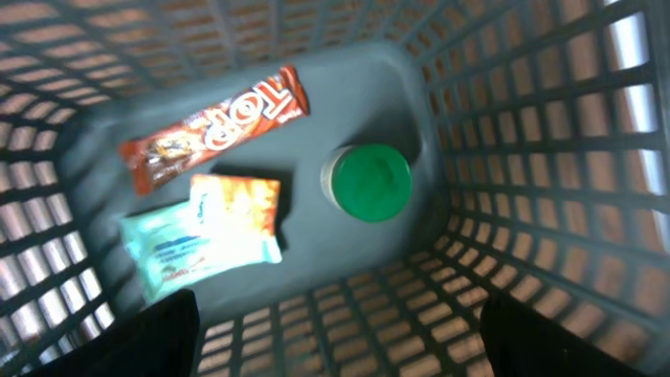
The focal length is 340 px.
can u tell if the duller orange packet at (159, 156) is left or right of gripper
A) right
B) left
B) left
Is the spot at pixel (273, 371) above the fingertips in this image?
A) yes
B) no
B) no
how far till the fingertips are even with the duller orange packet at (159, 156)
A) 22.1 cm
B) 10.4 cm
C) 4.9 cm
A) 22.1 cm
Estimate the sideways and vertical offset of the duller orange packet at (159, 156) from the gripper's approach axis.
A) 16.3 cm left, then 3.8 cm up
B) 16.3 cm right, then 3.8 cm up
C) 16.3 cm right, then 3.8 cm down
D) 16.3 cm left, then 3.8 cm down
D) 16.3 cm left, then 3.8 cm down
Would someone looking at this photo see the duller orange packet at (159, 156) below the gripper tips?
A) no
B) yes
A) no
